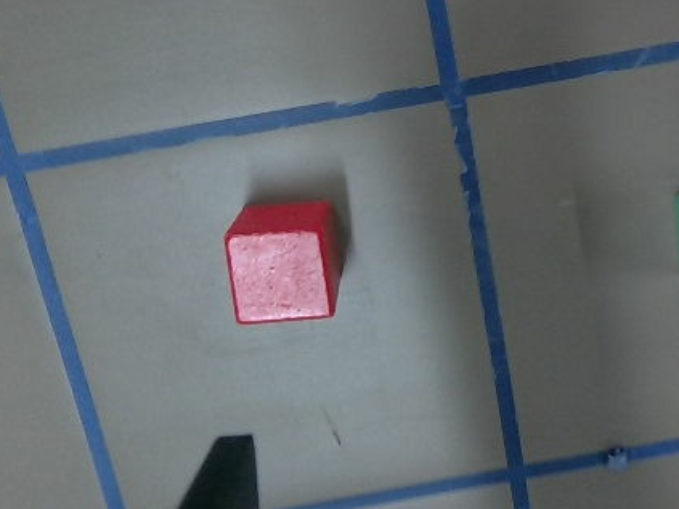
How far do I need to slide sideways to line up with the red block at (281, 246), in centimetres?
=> 8.2 cm left
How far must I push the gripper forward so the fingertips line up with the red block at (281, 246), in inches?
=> about 8.2 in
